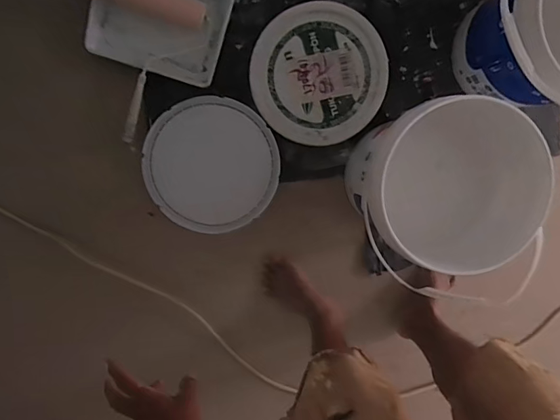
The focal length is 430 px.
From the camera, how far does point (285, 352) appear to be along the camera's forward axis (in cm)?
114.7

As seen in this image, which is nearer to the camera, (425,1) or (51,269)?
(51,269)

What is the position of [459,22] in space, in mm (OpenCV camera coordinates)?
(412, -430, 989)

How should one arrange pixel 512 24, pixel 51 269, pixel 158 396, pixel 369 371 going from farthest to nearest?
1. pixel 51 269
2. pixel 512 24
3. pixel 369 371
4. pixel 158 396

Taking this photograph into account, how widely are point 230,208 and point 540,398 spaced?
2.223ft

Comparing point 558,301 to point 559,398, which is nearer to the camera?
point 559,398

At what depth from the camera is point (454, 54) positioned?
1.00 metres

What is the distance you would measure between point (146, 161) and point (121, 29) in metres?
0.28

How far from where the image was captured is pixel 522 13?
2.326ft

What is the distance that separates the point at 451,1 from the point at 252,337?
0.93 metres

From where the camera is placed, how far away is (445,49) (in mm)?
996

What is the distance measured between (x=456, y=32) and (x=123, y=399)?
98.7cm

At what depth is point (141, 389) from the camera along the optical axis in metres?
0.49

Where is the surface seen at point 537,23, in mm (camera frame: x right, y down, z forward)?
(416, -302, 696)

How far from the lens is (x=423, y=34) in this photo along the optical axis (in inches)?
38.51

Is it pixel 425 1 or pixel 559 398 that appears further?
pixel 425 1

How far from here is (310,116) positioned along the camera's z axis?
0.96 m

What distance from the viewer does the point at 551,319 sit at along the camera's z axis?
1.11m

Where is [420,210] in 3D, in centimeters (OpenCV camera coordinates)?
(28.8, 0.1, 88.3)

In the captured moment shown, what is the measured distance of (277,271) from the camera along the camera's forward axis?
0.99m

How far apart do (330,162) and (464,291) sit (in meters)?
0.47

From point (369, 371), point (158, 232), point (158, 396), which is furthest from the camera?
point (158, 232)

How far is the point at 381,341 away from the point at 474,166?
1.524 feet
